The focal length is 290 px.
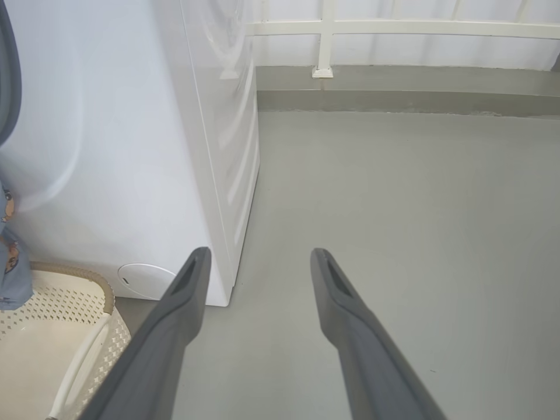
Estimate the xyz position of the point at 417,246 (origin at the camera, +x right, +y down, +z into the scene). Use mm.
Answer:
(250, 68, 545)

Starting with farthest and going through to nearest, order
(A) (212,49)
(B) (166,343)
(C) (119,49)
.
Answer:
(A) (212,49) > (C) (119,49) > (B) (166,343)

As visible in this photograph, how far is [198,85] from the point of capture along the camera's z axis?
26.4 cm

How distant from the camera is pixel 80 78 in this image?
0.212 meters

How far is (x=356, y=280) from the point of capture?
491 millimetres

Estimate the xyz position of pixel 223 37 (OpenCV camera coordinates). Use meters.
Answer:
(-0.067, -0.201, 0.345)

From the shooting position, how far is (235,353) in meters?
0.398

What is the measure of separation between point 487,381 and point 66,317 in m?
0.620

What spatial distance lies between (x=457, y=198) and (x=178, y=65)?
62.3cm

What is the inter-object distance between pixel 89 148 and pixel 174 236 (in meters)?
0.125

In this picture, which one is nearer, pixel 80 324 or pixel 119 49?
pixel 119 49

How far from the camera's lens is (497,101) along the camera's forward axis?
908 mm

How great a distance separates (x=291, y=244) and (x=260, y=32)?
74.7 cm

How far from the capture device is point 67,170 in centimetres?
27.6

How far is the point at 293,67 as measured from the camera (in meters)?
1.079

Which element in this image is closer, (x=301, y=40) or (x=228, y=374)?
(x=228, y=374)

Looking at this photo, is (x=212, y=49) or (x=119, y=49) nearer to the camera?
(x=119, y=49)

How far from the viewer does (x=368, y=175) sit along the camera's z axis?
2.367ft

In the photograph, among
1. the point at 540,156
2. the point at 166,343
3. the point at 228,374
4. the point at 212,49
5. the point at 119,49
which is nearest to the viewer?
the point at 166,343

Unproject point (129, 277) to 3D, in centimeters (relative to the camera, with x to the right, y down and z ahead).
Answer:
(-21.8, 9.8, 39.5)

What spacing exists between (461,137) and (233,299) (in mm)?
752

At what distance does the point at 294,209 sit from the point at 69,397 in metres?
0.489

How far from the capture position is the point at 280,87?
97.3 cm
